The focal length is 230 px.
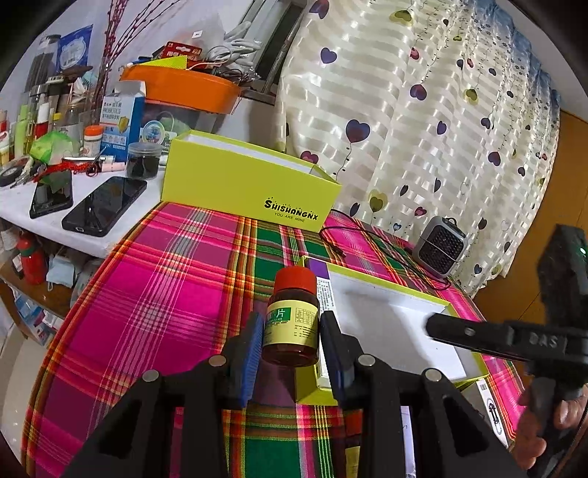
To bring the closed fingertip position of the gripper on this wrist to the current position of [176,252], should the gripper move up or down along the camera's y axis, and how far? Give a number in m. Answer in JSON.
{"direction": "up", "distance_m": 0.040}

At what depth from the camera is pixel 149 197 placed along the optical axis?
29.0cm

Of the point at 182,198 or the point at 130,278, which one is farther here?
the point at 182,198

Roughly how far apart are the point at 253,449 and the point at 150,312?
5.13 inches

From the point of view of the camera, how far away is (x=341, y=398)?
69 mm

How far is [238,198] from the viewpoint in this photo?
0.326 metres

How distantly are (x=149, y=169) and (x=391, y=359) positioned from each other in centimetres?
47.4

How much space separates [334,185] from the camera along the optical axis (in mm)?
348

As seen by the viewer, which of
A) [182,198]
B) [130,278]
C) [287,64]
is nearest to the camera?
[130,278]

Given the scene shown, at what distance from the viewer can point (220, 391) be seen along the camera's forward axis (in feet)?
0.221

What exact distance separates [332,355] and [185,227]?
0.817 feet

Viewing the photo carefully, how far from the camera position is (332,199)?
36.4 cm

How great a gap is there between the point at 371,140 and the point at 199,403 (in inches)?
24.20

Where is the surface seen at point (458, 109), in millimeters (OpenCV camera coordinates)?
(602, -535, 507)

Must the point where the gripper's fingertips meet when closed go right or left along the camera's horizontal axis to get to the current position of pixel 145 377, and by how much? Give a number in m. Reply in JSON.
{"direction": "left", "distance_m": 0.054}

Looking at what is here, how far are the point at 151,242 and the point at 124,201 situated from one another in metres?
0.107

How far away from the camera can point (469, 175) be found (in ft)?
2.099

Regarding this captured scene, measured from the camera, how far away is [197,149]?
10.37 inches

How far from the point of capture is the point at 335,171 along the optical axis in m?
0.540

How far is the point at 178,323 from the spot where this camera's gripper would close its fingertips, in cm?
9.7

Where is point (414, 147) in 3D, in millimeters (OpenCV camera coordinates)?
(395, -354, 582)

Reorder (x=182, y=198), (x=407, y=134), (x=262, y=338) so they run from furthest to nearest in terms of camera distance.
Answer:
1. (x=407, y=134)
2. (x=182, y=198)
3. (x=262, y=338)

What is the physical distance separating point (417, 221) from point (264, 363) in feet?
2.655

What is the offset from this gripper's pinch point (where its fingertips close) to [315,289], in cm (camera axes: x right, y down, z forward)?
(1.5, -1.6, 0.5)

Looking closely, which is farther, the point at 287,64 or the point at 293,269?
the point at 287,64

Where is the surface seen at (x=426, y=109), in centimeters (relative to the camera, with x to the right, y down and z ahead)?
(43.7, -48.0, 51.2)

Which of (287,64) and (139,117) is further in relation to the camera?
(287,64)
